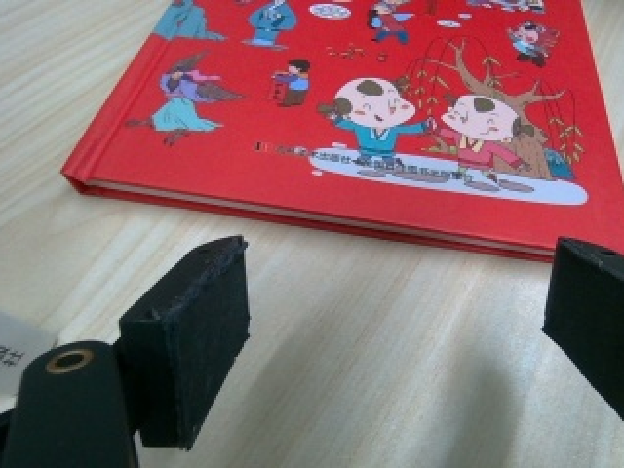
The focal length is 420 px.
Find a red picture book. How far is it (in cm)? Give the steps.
Pixel: (390, 119)
Edges: (88, 129), (609, 129)
Span in the image = 609 - 88 = 521 px
Actual span: about 17.8 cm
Distance from the camera = focal length * actual span / span in the image = 420 * 17.8 / 521 = 14.3 cm
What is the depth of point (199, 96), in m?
0.147
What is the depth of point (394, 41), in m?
0.168
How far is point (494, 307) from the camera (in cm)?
12.4
